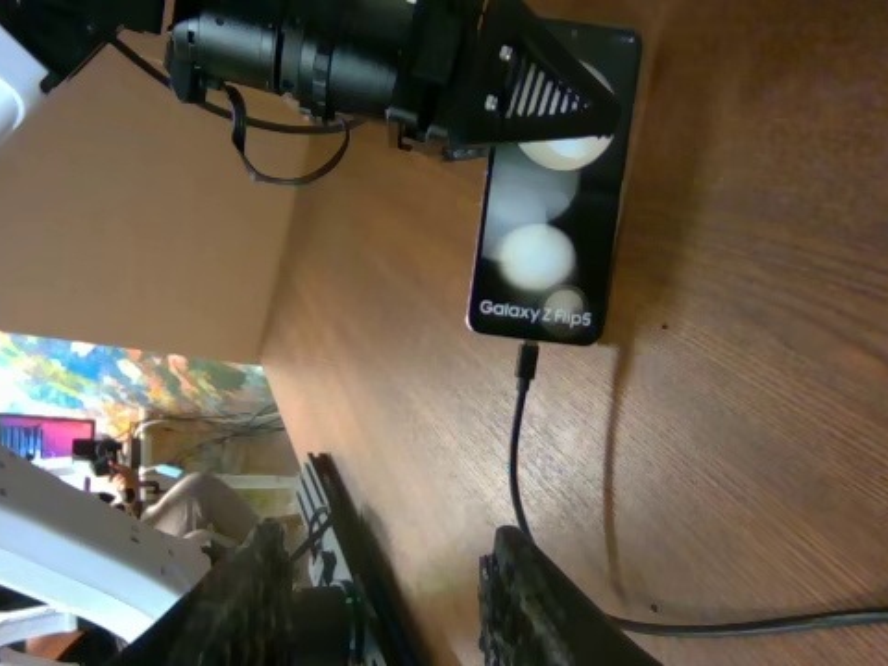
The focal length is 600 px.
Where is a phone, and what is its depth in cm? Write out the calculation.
Position in the image: (555, 178)
Edges: (488, 172), (620, 190)
Apparent span = √((620 − 488)² + (190 − 172)²) = 133 px
Actual span ≈ 6.7 cm
Depth = focal length × actual span ÷ apparent span = 600 × 6.7 ÷ 133 = 30.2 cm
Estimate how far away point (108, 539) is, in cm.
37.0
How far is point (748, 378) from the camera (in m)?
0.25
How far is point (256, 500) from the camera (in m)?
2.57
